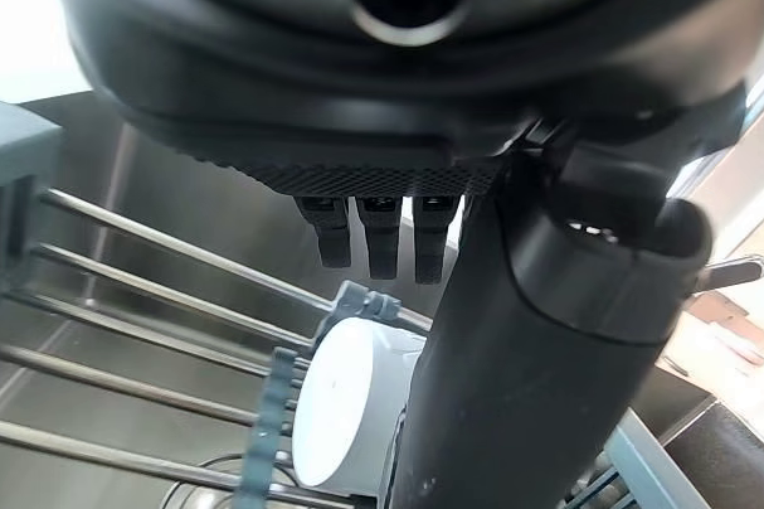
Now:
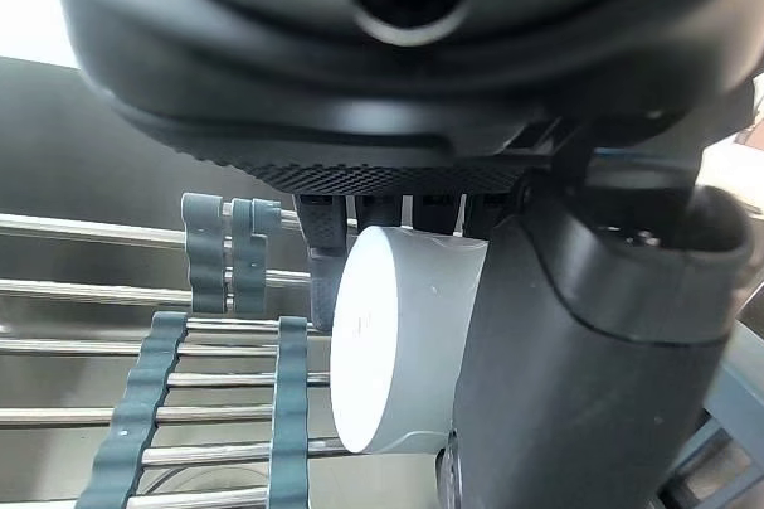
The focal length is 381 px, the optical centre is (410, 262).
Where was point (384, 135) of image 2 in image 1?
on the gripper
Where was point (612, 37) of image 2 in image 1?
on the gripper
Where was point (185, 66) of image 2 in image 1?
on the gripper
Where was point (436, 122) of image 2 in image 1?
on the gripper
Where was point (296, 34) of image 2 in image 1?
on the gripper
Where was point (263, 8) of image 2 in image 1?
on the gripper
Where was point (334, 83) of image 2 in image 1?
on the gripper
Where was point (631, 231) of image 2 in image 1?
on the gripper
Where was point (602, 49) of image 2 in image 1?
on the gripper
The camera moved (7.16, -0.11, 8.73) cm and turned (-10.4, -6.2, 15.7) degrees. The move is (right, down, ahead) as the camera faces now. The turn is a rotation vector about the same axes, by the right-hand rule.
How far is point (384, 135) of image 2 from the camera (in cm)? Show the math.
Same point in image 1: it moves with the camera, so can't triangulate
Depth ≈ 5.7 cm
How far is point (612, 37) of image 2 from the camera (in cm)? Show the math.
Same point in image 1: it moves with the camera, so can't triangulate
Depth ≈ 4.7 cm
